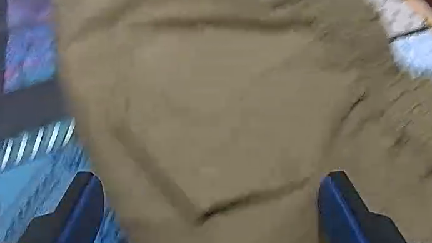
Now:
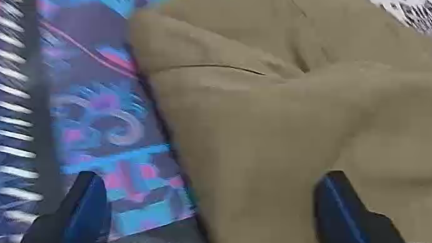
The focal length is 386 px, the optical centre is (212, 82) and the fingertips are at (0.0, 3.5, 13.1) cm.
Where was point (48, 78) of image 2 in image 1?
[7, 28]
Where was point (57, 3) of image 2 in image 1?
out of view
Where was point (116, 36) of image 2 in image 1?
[48, 5]
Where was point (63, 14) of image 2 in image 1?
out of view
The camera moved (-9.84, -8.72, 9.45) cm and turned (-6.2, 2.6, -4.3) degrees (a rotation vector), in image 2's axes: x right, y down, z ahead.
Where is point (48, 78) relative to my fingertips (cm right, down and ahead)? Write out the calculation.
Same point in image 1: (7, 28)
Lens distortion: too large to triangulate
Estimated depth ≈ 17.9 cm
Right of the camera ≈ -8.1 cm
Down from the camera ≈ -0.2 cm
From the fingertips = (right, down, depth) - fingertips = (-8.1, -0.2, 17.9) - (0.0, 3.5, 13.1) = (-8.1, -3.7, 4.8) cm
Between the fingers? no
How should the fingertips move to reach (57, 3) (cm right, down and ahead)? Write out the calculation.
Same point in image 1: out of view, so can't triangulate
Estimated depth ≈ 19.9 cm
Right of the camera ≈ -8.6 cm
Down from the camera ≈ -4.4 cm
From the fingertips = (right, down, depth) - fingertips = (-8.6, -4.4, 19.9) - (0.0, 3.5, 13.1) = (-8.6, -7.9, 6.8) cm
Between the fingers? no
